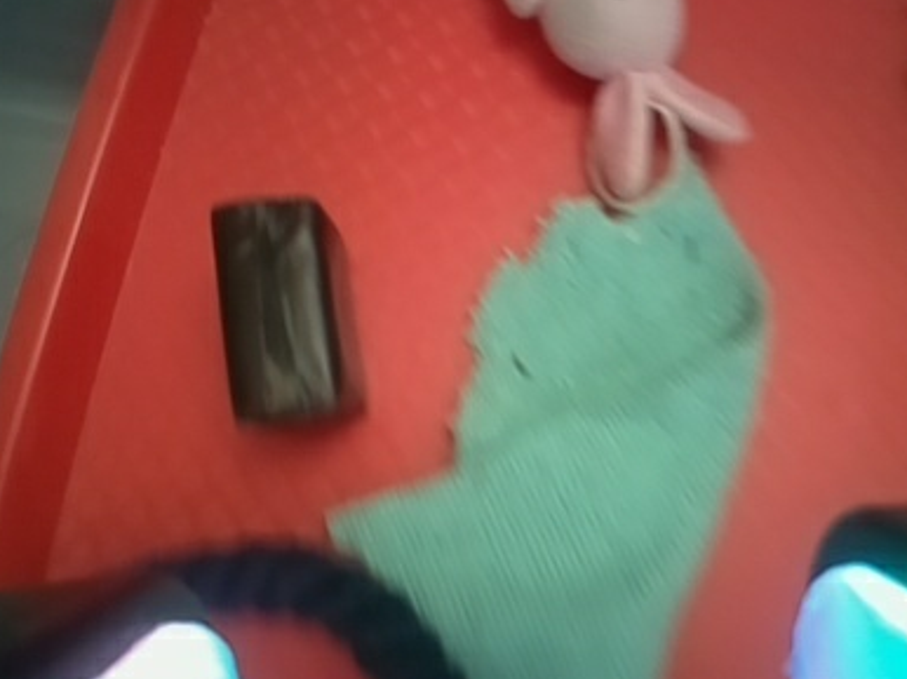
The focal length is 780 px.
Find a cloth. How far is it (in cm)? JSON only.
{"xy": [602, 459], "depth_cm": 17.9}
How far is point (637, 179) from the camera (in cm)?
18.8
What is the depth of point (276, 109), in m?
0.201
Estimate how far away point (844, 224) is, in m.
0.204
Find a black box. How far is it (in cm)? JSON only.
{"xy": [287, 308], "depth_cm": 15.6}
